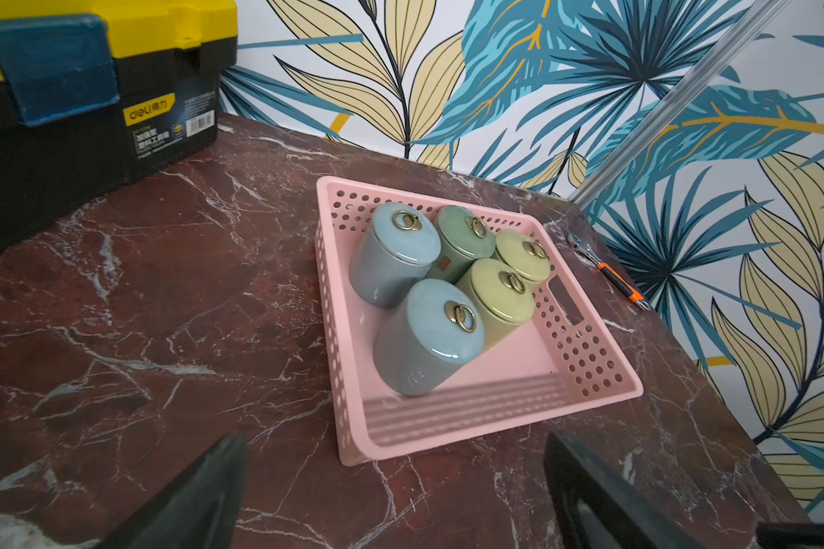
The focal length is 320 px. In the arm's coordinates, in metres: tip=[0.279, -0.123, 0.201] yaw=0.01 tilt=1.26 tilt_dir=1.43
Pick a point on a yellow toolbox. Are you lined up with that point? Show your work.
Yellow toolbox: pixel (68, 85)
Where the gripper would land, going straight down: (279, 523)
Gap right in the image ≈ -0.214 m
Gap up in the image ≈ 0.205 m
Image right, in the arm's axes = (cos(yaw), sin(yaw)) = (cos(0.01), sin(0.01)) = (1.000, 0.010)
Image up, in the arm's axes = (-sin(yaw), cos(yaw)) = (-0.010, 1.000)
Move = gap right × image right + gap up × image up = -0.214 × (1.000, 0.010) + 0.205 × (-0.010, 1.000) = (-0.216, 0.203) m
Goal = tip + move = (0.279, -0.123) + (-0.216, 0.203) = (0.063, 0.080) m
Length of the move = √((-0.216)² + 0.203²) = 0.296 m
Lined up (within 0.02 m)? 0.296 ≥ 0.02, so no
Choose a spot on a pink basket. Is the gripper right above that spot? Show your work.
Pink basket: pixel (482, 427)
Where the gripper would land, going straight down: (279, 523)
Gap right in the image ≈ 0.124 m
Gap up in the image ≈ 0.052 m
Image right, in the arm's axes = (cos(yaw), sin(yaw)) = (cos(0.01), sin(0.01)) = (1.000, 0.010)
Image up, in the arm's axes = (-sin(yaw), cos(yaw)) = (-0.010, 1.000)
Move = gap right × image right + gap up × image up = 0.124 × (1.000, 0.010) + 0.052 × (-0.010, 1.000) = (0.123, 0.053) m
Goal = tip + move = (0.279, -0.123) + (0.123, 0.053) = (0.402, -0.070) m
Length of the move = √(0.123² + 0.053²) = 0.134 m
Lined up (within 0.02 m)? 0.134 ≥ 0.02, so no
